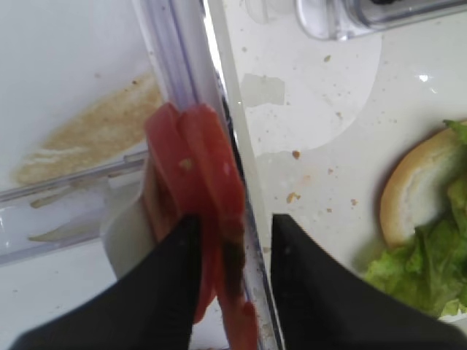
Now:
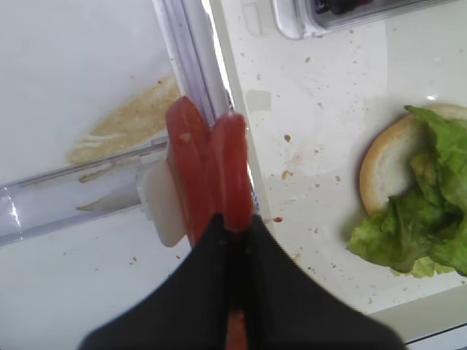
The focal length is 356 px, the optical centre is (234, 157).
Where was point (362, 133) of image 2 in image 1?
[387, 150]
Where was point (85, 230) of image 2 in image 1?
[41, 263]
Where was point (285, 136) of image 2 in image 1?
[294, 152]
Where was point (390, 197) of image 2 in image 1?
[416, 228]
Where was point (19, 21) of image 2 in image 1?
out of view
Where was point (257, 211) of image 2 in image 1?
[256, 240]
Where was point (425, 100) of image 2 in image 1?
[466, 112]
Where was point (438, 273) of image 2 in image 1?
[462, 312]
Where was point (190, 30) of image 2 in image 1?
[176, 15]
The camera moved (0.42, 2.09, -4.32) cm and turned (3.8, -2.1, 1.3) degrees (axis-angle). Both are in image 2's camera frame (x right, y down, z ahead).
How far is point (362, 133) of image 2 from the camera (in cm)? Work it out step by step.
Same point in image 1: (387, 150)
Lens distortion: small
Corrected for the turn = (387, 150) rotated by (-3.8, 2.1, -1.3) degrees = (403, 170)
Parallax in x = 403 − 362 = 41 px
Pixels from centre = 403 − 234 = 169 px
Depth = (focal length × move right − pixels from centre × move ahead) / parallax = (356 × 0.42 − 169 × (-4.32)) / 41 = (149.52 − (-730.08)) / 41 = 879.6 / 41 = 21.5 cm
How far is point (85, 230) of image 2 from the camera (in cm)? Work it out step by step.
Same point in image 1: (41, 263)
Lens distortion: small
Corrected for the turn = (41, 263) rotated by (-3.8, 2.1, -1.3) degrees = (56, 291)
Parallax in y = 291 − 230 = 61 px
Pixels from centre = 291 − 157 = 134 px
Depth = (focal length × move down − pixels from centre × move ahead) / parallax = (356 × 2.09 − 134 × (-4.32)) / 61 = (744.04 − (-578.88)) / 61 = 1322.92 / 61 = 21.7 cm
